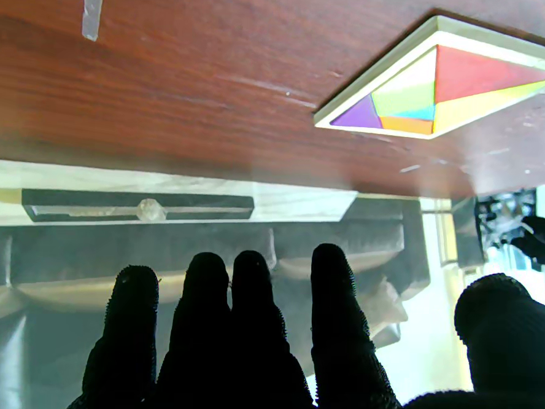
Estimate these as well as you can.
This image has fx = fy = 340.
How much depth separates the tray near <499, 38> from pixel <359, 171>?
roughly 39.3 centimetres
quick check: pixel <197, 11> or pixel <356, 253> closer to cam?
pixel <197, 11>
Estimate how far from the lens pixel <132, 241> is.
roughly 54.0 centimetres
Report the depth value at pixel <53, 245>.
roughly 47.8 centimetres
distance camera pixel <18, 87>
roughly 27.1 centimetres
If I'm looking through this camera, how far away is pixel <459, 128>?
roughly 41.6 centimetres
